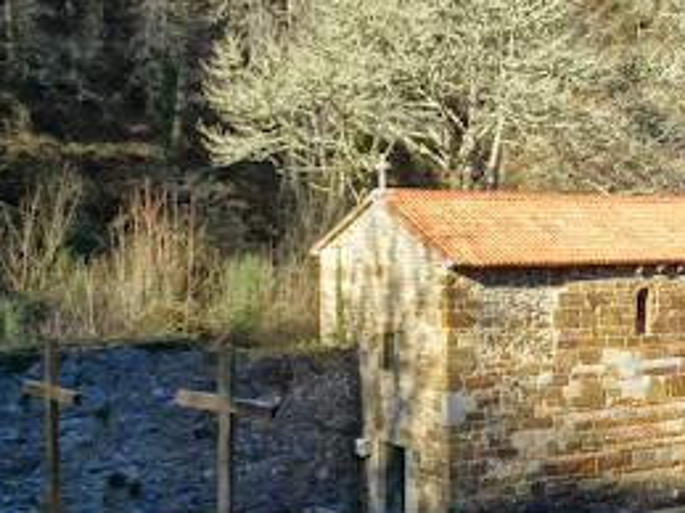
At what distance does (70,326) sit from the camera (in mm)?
19646

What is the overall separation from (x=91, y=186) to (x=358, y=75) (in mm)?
5835

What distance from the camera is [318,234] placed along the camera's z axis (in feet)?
82.4

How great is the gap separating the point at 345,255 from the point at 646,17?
50.7 feet

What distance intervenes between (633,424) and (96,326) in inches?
350

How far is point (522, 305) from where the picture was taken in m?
17.7

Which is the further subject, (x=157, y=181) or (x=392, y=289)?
(x=157, y=181)

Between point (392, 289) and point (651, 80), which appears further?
point (651, 80)

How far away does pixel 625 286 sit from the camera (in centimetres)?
1832

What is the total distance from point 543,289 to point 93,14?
13.9m

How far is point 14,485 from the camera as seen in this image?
53.3ft

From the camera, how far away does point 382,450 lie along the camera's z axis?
18777 mm

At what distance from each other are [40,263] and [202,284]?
2772mm

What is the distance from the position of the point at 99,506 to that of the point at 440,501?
4.83 m

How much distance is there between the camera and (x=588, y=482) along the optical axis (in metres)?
18.2

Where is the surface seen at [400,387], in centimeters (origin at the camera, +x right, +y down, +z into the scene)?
(93, 204, 1828)

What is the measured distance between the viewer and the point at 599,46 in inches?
1124

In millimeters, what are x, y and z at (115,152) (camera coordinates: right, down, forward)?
(-4687, -2203, 25588)

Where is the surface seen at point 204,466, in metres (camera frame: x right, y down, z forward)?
(-1.99, 3.12, 17.90)

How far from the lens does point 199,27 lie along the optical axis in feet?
91.7
